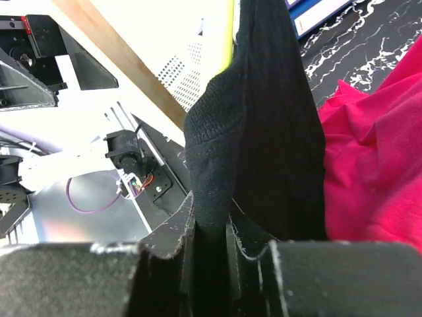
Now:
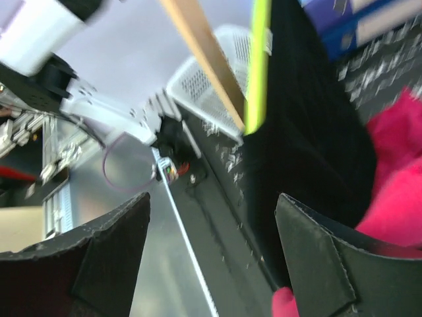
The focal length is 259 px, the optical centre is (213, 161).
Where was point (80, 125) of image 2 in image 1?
[33, 149]
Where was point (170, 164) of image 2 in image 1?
[134, 177]
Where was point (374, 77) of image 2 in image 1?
[319, 64]
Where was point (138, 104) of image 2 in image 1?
[93, 118]
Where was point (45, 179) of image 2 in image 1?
[4, 211]
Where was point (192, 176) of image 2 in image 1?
[158, 187]
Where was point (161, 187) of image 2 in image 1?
[128, 201]
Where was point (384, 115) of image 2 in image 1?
[330, 101]
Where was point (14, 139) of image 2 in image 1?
out of view
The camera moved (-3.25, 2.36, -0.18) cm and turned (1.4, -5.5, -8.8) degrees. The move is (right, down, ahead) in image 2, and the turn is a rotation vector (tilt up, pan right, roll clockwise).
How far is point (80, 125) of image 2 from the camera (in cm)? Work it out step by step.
Same point in image 1: (33, 149)
Lens distortion: small
With the camera's turn undone = (33, 149) rotated by (-1.4, 5.5, 8.8) degrees = (71, 132)
Shift in x = 71 - 80 = -9 px, too small to triangulate
Depth ≈ 84.4 cm
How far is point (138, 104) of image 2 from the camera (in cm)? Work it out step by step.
Same point in image 1: (93, 118)
Lens distortion: small
With the camera's turn undone = (93, 118) rotated by (-1.4, 5.5, 8.8) degrees = (129, 111)
Shift in x = 129 - 138 = -9 px, too small to triangulate
Depth ≈ 91.1 cm
